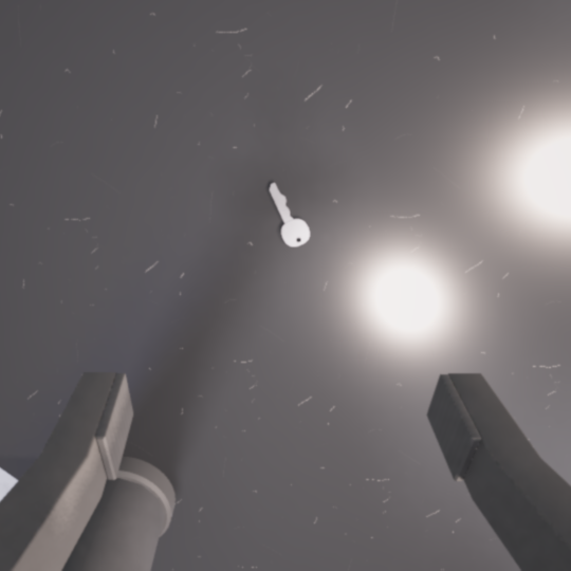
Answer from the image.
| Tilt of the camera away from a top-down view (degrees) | 21 |
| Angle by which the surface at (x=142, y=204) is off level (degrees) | 0 |
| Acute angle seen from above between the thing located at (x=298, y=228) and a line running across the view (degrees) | 66 |
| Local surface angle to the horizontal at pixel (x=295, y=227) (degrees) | 0 |
